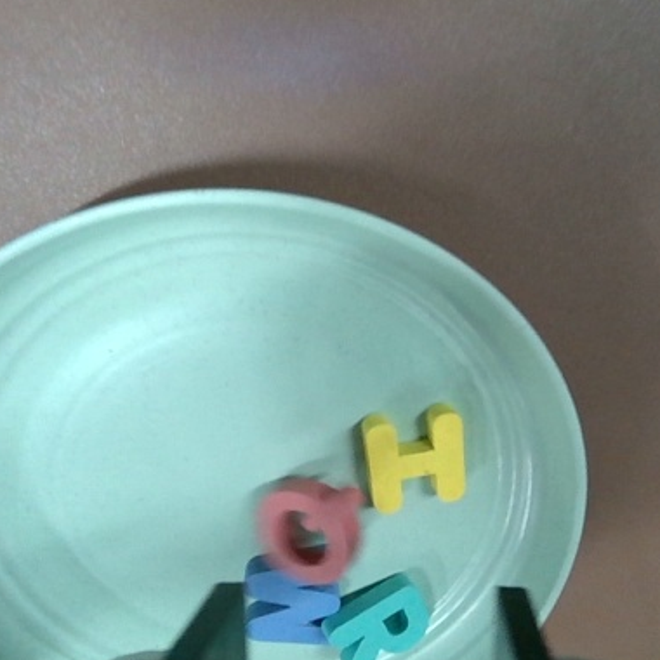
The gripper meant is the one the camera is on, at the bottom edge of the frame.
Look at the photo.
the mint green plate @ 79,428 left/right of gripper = left
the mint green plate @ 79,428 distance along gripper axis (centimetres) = 3.5
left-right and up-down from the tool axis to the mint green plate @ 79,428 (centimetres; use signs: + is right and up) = (-8.7, 4.7)
